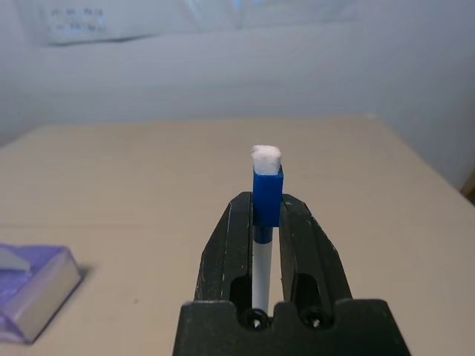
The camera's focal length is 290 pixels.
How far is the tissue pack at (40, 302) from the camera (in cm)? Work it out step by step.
Physical span ≈ 9.9 cm
Edge pixels: (40, 245), (40, 333)
Apparent span = 333 − 245 = 88 px
Distance = focal length × physical span / apparent span = 290 × 9.9 / 88 = 32.6 cm
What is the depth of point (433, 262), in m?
0.393
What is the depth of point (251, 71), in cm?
130.3
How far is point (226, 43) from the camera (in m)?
1.250
